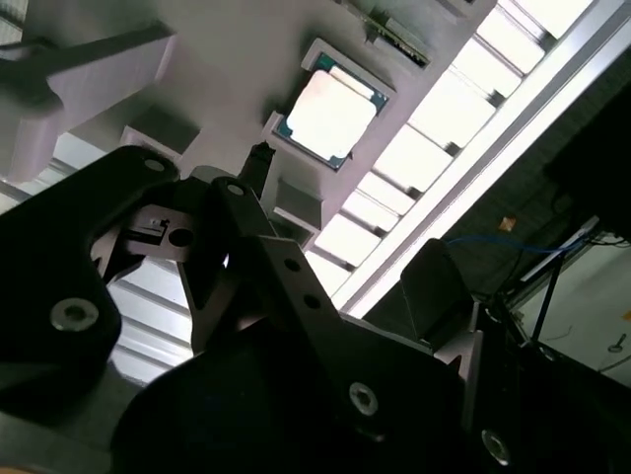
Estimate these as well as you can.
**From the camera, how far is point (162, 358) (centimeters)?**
37.8 centimeters.

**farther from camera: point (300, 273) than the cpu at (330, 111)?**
No.

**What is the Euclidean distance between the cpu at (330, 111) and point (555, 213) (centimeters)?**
123.7 centimeters.

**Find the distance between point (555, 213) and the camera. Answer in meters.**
1.214 meters.

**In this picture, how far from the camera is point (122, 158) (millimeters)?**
101 millimeters.

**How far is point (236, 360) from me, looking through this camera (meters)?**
0.069 meters.

